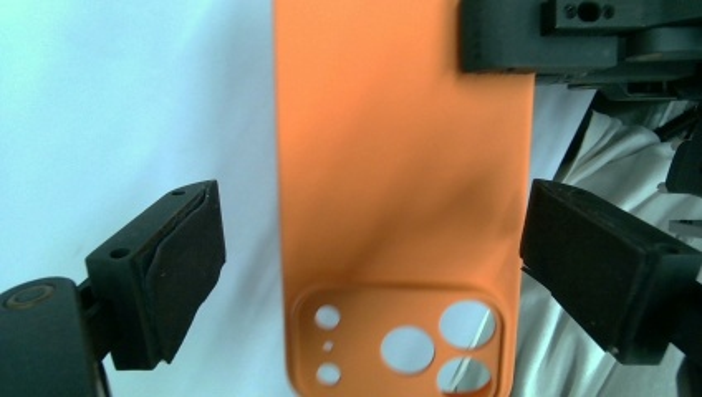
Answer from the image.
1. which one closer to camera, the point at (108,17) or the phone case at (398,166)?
The phone case at (398,166).
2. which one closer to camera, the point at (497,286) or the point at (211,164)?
The point at (497,286).
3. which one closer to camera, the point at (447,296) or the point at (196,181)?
The point at (447,296).
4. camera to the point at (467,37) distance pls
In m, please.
About 0.092 m.
